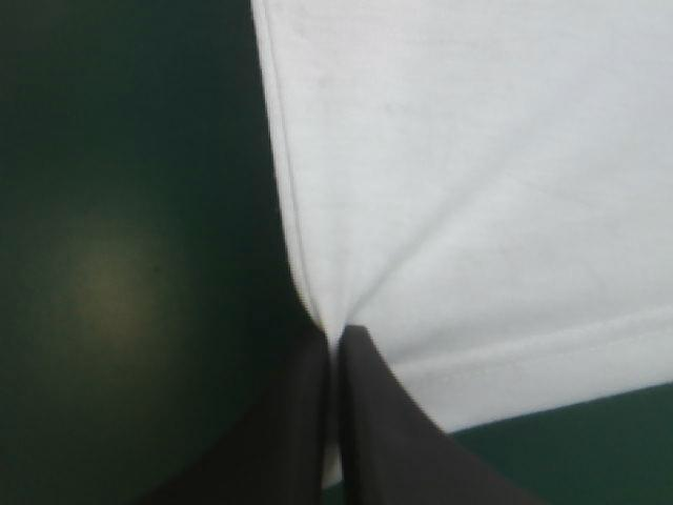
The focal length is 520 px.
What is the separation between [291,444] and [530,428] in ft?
0.410

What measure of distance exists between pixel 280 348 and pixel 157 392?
0.133ft

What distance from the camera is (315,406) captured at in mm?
86

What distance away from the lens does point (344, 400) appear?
0.097 metres

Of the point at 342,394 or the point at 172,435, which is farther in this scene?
the point at 172,435

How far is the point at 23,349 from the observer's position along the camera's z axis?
0.164 metres

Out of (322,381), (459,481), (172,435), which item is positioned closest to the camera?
(459,481)

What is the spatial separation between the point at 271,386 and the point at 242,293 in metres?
0.079

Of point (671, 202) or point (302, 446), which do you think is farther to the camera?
point (671, 202)

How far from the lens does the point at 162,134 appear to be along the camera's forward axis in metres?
0.166

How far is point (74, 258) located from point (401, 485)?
13.8 centimetres

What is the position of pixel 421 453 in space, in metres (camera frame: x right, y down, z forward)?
(0.012, 0.030, 0.069)

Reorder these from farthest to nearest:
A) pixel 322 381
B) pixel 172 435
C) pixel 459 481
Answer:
pixel 172 435 → pixel 322 381 → pixel 459 481

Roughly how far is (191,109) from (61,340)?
8.3 centimetres

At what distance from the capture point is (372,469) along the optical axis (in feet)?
0.214

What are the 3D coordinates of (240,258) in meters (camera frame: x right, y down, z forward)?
(-0.029, 0.010, 0.166)

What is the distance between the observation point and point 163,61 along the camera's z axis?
16.6 cm

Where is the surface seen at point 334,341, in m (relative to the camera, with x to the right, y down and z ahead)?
(0.001, 0.024, 0.107)

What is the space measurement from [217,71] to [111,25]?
3.6 cm

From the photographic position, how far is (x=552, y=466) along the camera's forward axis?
17.0 centimetres

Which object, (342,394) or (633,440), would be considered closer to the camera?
(342,394)

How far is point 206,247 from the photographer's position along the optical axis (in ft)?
0.544

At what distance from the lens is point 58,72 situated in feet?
0.544
